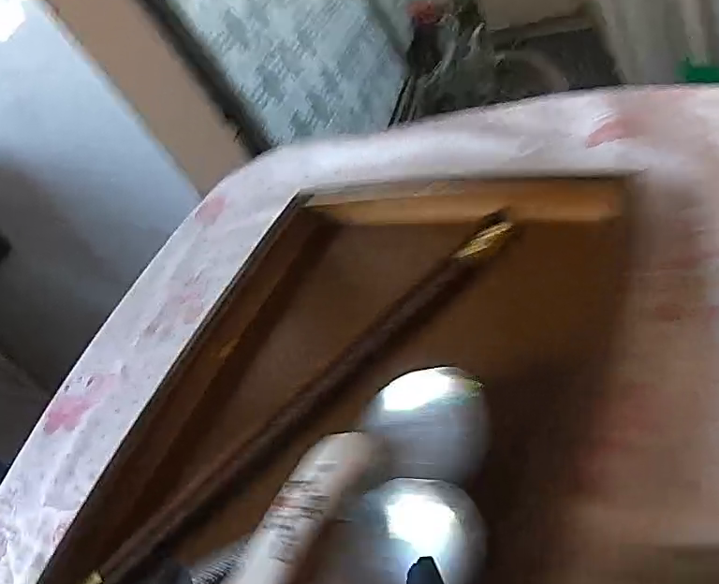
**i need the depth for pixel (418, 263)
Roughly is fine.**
approx. 10 in

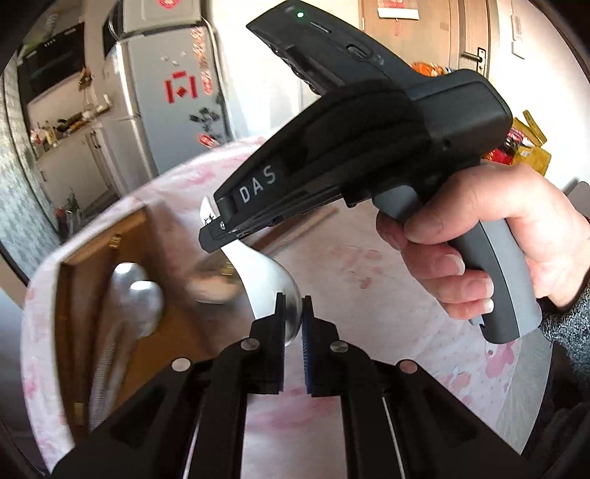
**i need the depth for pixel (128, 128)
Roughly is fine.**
approx. 23 in

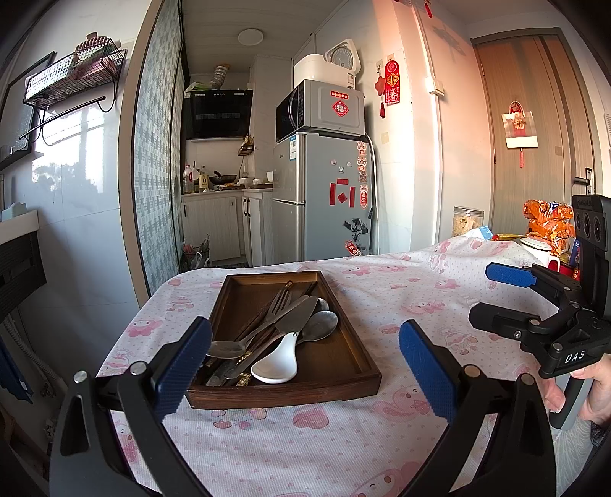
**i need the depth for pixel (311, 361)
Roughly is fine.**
approx. 9 in

